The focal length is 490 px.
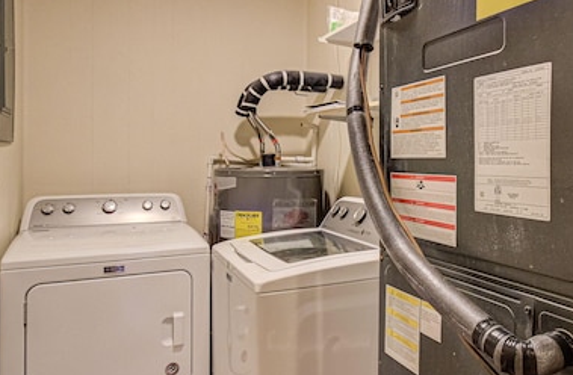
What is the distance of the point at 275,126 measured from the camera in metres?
3.07

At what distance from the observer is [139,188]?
2.85 m

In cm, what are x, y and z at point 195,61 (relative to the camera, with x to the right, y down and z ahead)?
(-51, -73, 295)

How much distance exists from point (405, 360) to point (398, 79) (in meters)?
0.59

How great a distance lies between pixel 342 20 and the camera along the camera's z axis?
2158 millimetres

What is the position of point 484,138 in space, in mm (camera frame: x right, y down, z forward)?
(325, -80, 775)

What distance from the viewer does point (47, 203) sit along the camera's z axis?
101 inches

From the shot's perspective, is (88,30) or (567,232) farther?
(88,30)

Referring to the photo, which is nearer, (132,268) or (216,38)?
(132,268)

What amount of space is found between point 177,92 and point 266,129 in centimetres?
55

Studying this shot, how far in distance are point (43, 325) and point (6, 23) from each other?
1.28 metres

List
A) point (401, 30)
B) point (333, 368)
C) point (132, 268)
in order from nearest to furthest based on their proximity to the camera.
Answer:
point (401, 30) < point (333, 368) < point (132, 268)

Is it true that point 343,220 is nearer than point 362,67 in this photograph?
No

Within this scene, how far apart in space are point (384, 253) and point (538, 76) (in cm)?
51

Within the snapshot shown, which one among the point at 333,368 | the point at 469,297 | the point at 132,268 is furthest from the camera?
the point at 132,268

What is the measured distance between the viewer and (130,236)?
2330 mm

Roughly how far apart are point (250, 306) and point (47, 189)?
167cm

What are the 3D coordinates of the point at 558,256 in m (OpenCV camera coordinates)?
(0.38, 0.10, 0.64)

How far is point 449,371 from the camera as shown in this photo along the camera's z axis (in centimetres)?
85

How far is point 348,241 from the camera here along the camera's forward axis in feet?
6.55

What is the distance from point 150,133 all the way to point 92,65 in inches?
17.7

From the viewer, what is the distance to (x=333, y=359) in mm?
1562

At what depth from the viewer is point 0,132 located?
6.74 ft
